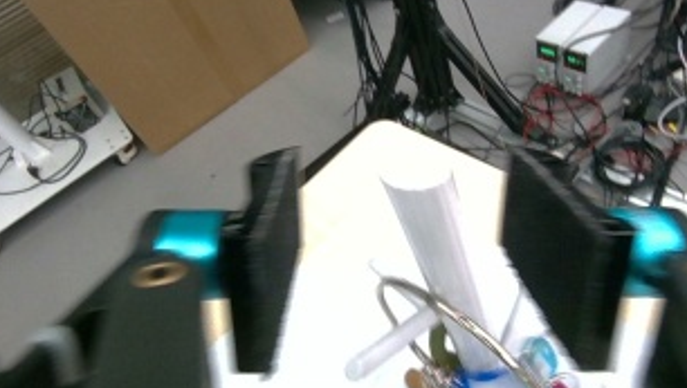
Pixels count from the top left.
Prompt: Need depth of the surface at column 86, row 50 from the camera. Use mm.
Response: 1457 millimetres

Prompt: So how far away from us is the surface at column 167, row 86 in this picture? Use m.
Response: 1.649 metres

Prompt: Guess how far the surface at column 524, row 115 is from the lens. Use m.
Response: 1.259 metres

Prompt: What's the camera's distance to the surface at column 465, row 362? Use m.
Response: 0.222 metres

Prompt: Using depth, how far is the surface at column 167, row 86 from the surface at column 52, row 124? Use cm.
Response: 62.7 centimetres

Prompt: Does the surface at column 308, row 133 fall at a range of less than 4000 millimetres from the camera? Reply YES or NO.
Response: YES

